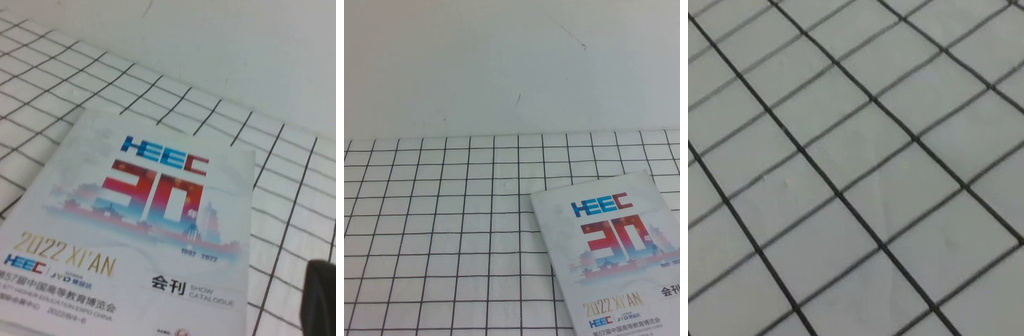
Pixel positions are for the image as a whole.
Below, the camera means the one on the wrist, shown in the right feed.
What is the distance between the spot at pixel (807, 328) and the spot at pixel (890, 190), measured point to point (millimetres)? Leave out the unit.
79
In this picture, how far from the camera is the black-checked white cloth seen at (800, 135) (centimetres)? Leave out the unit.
39.8
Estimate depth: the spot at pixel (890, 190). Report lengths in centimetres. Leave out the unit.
36.0
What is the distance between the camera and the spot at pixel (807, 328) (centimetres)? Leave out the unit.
32.8
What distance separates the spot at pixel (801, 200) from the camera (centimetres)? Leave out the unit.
37.1
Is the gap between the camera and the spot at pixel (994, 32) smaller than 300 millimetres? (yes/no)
no
